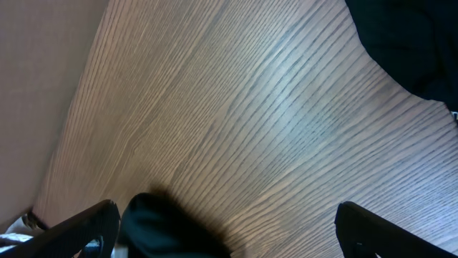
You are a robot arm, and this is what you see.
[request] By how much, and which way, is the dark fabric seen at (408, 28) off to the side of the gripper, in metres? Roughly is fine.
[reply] From here, 0.17 metres right.
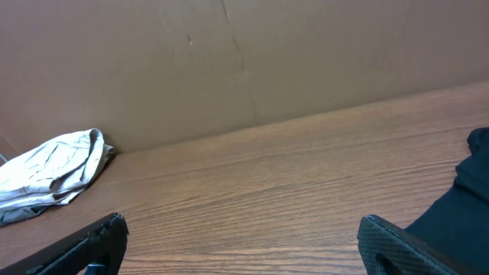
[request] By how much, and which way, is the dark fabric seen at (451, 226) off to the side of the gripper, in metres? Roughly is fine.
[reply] From here, 0.22 metres right.
